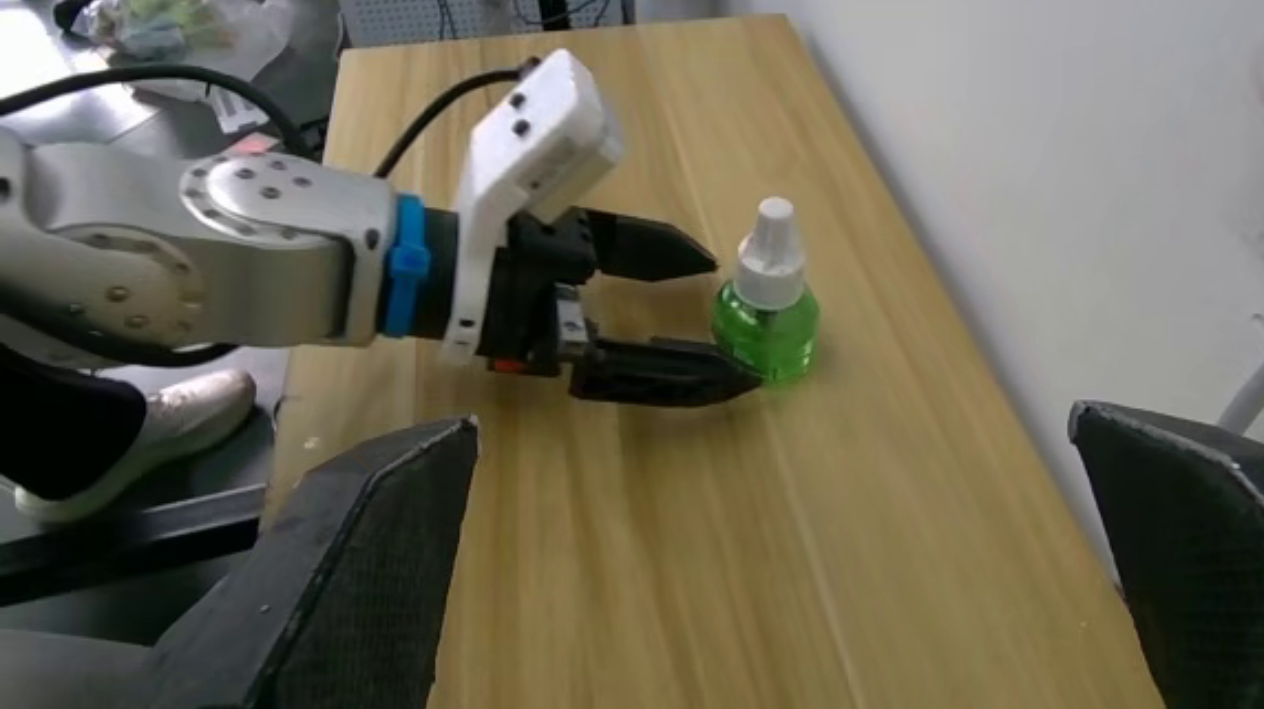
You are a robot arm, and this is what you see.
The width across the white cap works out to 2.6 cm.
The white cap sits 35.4 cm from the camera.
